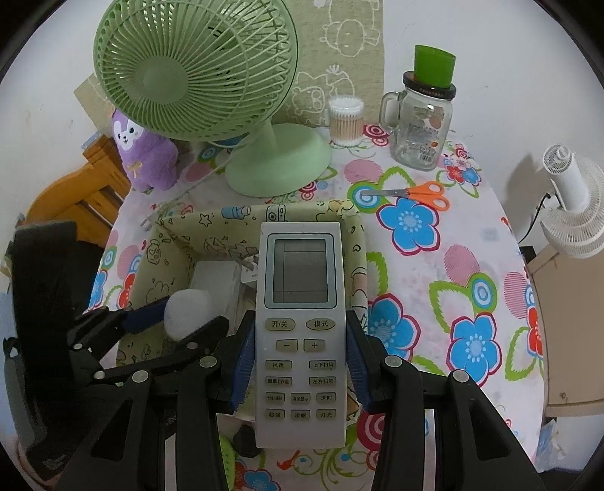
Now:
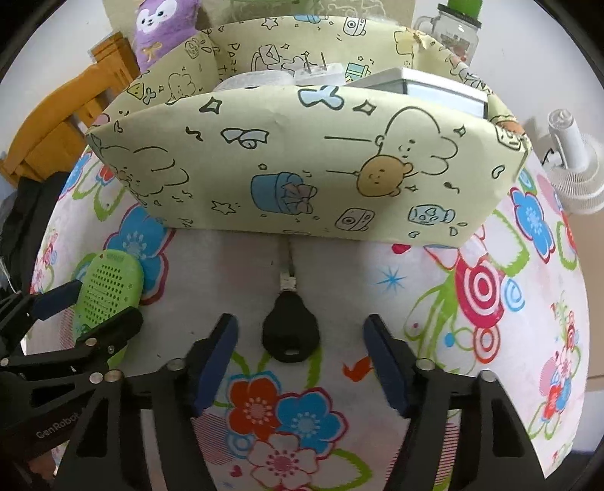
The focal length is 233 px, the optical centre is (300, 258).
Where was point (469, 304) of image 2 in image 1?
[367, 438]
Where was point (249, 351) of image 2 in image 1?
[229, 449]
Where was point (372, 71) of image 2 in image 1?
hidden
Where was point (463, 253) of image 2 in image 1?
hidden
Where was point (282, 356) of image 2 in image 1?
[245, 454]
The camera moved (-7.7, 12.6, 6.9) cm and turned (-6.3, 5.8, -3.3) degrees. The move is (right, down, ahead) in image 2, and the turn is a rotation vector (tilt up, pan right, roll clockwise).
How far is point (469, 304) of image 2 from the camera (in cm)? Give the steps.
Match in image 1: (367, 438)
Lens distortion: too large to triangulate
Depth by eye ≈ 12.4 cm
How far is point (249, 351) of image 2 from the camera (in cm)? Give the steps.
Match in image 1: (229, 449)
Lens distortion: too large to triangulate
Depth by eye ≈ 12.1 cm
